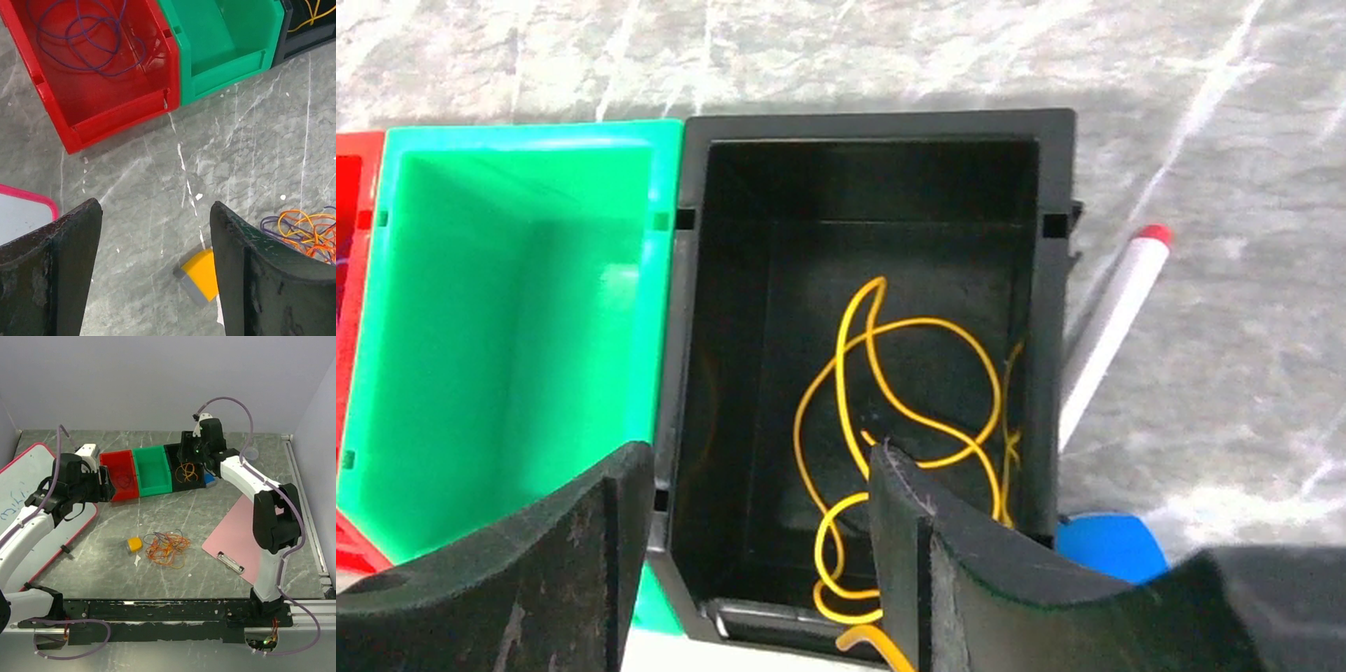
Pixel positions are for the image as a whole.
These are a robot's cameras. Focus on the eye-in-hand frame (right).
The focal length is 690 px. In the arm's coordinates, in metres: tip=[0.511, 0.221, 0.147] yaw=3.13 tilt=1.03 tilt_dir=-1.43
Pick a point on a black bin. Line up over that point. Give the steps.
Black bin: pixel (864, 205)
Spot straight below the gripper: (855, 464)
Error right in the picture ≈ 0.010 m
Error up in the picture ≈ 0.097 m
Picture right, in the arm's axes = (cos(yaw), sin(yaw)) = (cos(3.13), sin(3.13)) = (-1.000, 0.012)
Picture up, in the arm's axes = (-sin(yaw), cos(yaw)) = (-0.012, -1.000)
Move = error right * picture right + error up * picture up = 0.010 * (-1.000, 0.012) + 0.097 * (-0.012, -1.000) = (-0.011, -0.097) m
New position = tip + move = (0.511, 0.221) + (-0.011, -0.097) = (0.500, 0.124) m
Distance to move = sqrt((-0.011)^2 + (-0.097)^2) = 0.098 m
Lined up before the move (within 0.02 m)? 0.098 >= 0.02, so no
